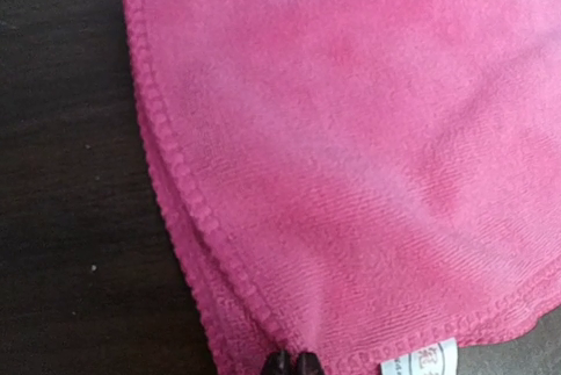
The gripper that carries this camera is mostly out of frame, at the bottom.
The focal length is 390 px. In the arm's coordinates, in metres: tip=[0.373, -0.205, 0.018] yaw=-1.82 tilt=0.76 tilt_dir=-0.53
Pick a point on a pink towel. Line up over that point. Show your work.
Pink towel: at (398, 156)
Spot straight below the gripper: (285, 364)
Offset right in the image ≈ 0.034 m
Offset up in the image ≈ 0.061 m
Image right, in the arm's axes = (cos(yaw), sin(yaw)) = (cos(-1.82), sin(-1.82)) = (-0.247, -0.969)
Image up, in the arm's axes = (-sin(yaw), cos(yaw)) = (0.969, -0.247)
Move = offset right × image right + offset up × image up = 0.034 × (-0.247, -0.969) + 0.061 × (0.969, -0.247) = (0.051, -0.048) m
New position = tip + move = (0.373, -0.205) + (0.051, -0.048) = (0.424, -0.253) m
Distance to move = √(0.051² + (-0.048)²) = 0.070 m
Lined up already (within 0.02 m)? 0.070 ≥ 0.02, so no
